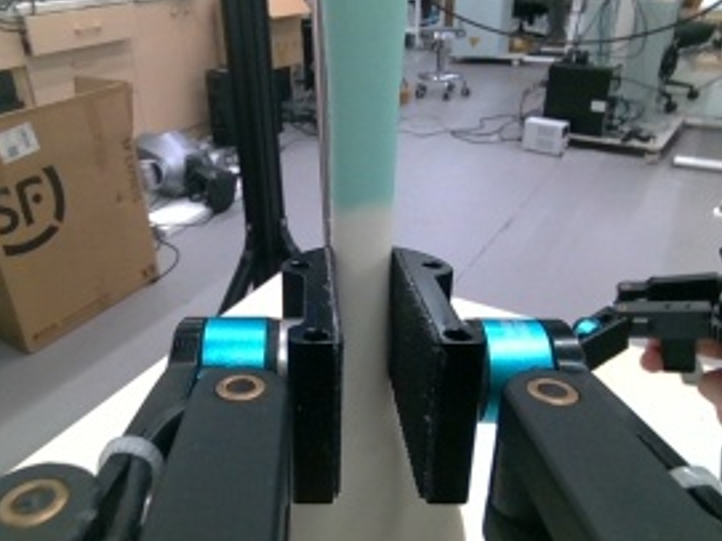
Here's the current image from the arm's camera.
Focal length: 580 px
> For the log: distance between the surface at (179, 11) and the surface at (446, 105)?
Best guess: 6.0ft.
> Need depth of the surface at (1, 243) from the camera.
About 4.7ft from the camera.
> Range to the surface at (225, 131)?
Its depth is about 10.5ft.
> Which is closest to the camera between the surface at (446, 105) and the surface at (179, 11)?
The surface at (179, 11) is closer to the camera.
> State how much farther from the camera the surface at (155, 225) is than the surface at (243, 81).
Close to 3.1ft.
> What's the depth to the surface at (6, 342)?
It's 5.3ft away.
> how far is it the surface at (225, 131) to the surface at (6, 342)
Close to 6.1ft.
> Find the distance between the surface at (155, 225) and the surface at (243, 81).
I'd say 3.7ft.
